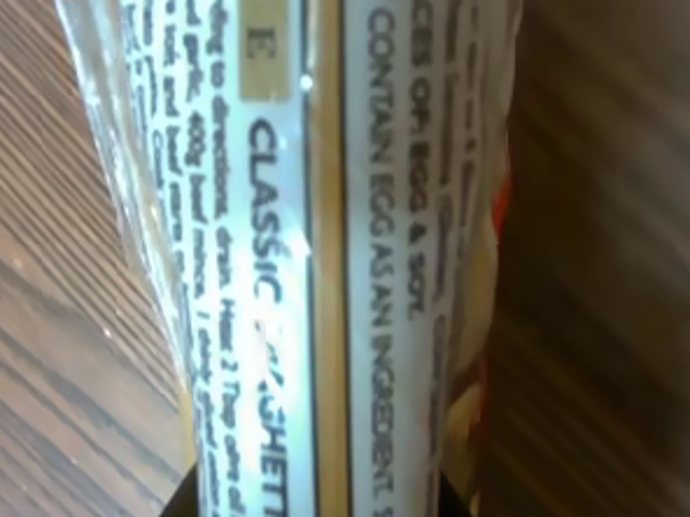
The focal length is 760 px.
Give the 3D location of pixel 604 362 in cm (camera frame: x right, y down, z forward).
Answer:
(4.7, 1.9, 13.9)

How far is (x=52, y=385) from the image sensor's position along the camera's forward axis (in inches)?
7.86

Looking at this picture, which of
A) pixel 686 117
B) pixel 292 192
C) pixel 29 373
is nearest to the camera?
pixel 292 192

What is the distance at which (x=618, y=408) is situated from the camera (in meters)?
0.140

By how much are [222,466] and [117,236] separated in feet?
0.416

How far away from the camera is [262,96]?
5.6cm

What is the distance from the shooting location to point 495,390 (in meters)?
0.149

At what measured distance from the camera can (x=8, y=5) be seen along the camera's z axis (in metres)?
0.180

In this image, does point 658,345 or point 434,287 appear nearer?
point 434,287

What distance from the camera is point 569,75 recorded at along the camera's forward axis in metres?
0.131

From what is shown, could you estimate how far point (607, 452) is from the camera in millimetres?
143

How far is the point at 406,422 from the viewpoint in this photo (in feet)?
0.205

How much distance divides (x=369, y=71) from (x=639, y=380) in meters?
0.103

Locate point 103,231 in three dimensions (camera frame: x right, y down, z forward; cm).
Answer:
(-5.8, -0.7, 18.2)

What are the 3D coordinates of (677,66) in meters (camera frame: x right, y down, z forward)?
(0.055, -0.032, 0.124)

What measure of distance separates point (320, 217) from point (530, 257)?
0.298ft

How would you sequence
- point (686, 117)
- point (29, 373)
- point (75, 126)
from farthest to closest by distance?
point (29, 373)
point (75, 126)
point (686, 117)

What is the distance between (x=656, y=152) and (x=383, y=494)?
3.55 inches

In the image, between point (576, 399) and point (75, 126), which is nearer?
point (576, 399)

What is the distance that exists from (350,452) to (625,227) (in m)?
0.089

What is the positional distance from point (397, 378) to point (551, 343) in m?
0.088

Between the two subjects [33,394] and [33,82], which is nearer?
[33,82]

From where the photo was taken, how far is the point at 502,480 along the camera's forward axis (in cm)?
15.3
